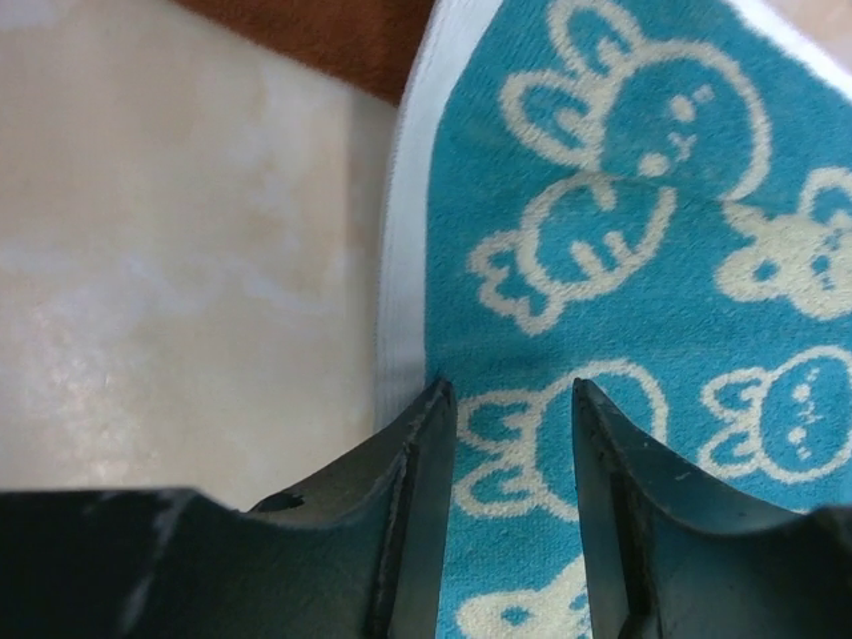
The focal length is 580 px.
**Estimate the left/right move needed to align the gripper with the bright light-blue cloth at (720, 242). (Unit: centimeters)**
6.0 centimeters to the right.

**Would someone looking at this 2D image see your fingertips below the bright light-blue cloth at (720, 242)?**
Yes.

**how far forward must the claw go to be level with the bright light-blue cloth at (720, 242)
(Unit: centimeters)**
4.3 centimeters.

